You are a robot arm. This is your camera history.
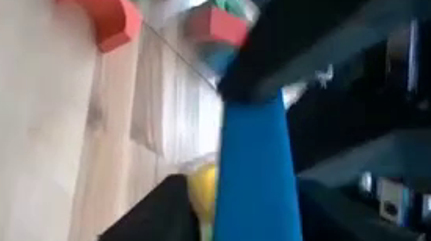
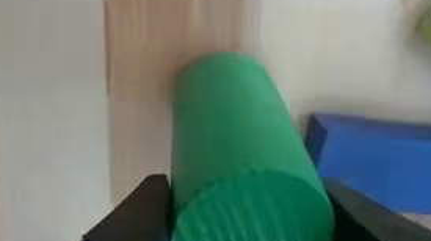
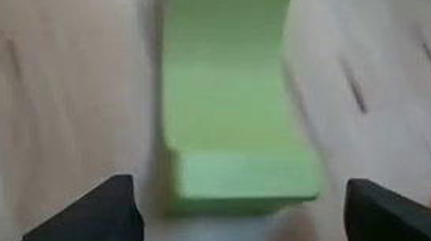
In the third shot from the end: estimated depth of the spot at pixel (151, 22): 44.8cm
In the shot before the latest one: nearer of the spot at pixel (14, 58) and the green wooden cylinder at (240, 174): the green wooden cylinder at (240, 174)
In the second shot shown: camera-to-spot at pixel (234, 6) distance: 13.9cm
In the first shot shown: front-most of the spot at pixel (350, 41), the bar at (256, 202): the bar at (256, 202)
